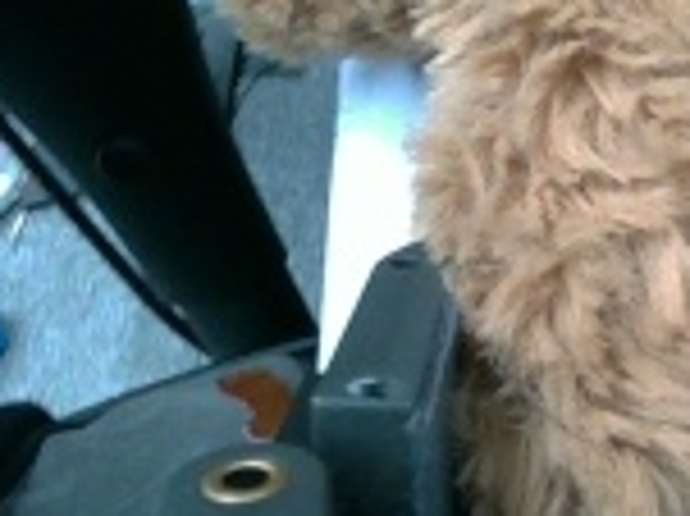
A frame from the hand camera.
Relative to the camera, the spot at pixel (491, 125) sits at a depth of 88 mm.
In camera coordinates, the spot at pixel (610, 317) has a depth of 81 mm.
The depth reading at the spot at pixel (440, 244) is 90 mm.
